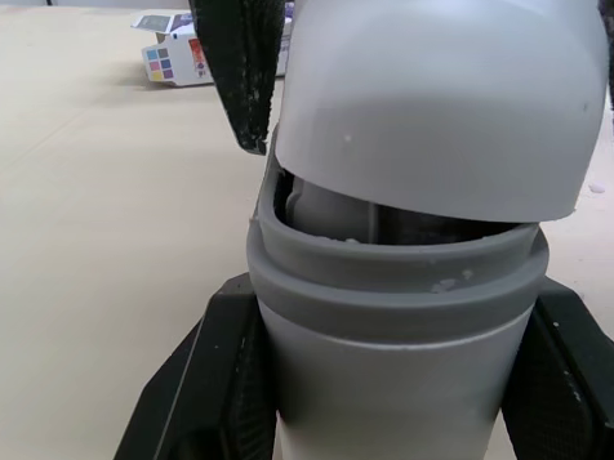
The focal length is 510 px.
depth from camera for the surface at x=357, y=297
Reply in plain English. Answer: The depth of the surface at x=357, y=297 is 6.0 centimetres.
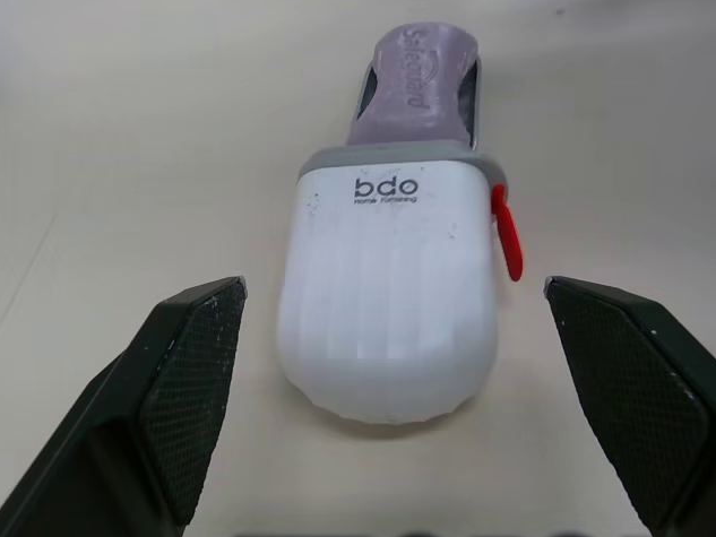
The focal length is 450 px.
depth from camera for the surface at x=695, y=380
Reply in plain English. Answer: The depth of the surface at x=695, y=380 is 6.0 centimetres.
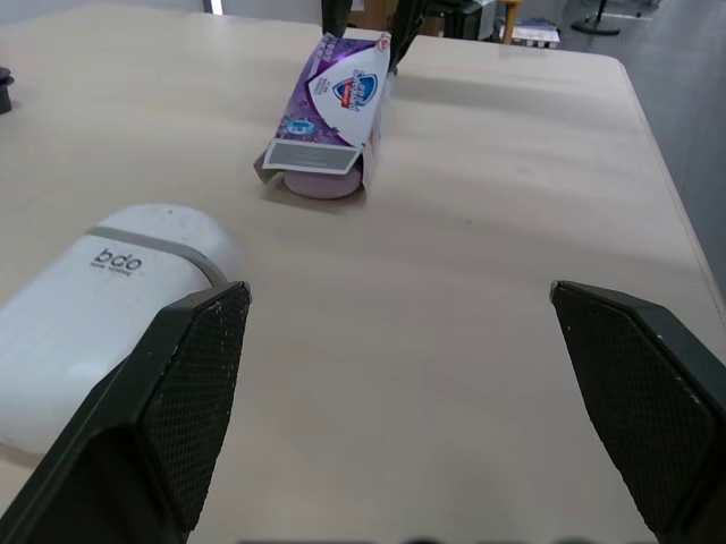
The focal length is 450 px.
depth from camera for the surface at x=131, y=258
Reply in plain English. Answer: The depth of the surface at x=131, y=258 is 16.9 centimetres.
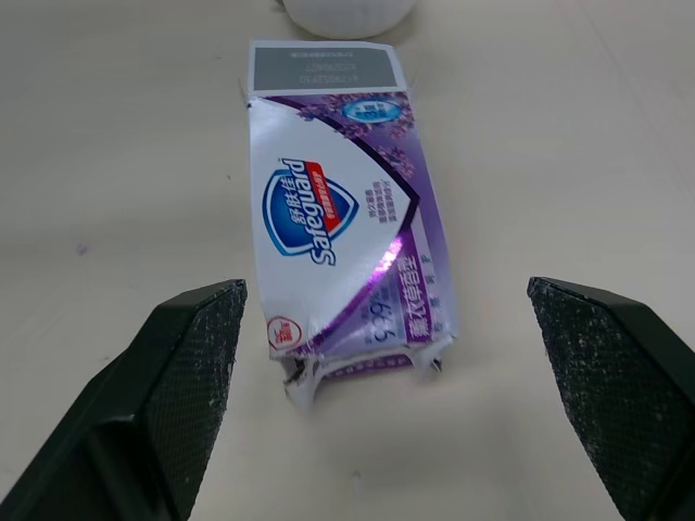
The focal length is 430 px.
depth from camera for the surface at x=599, y=357
Reply in plain English. Answer: The depth of the surface at x=599, y=357 is 7.6 centimetres.
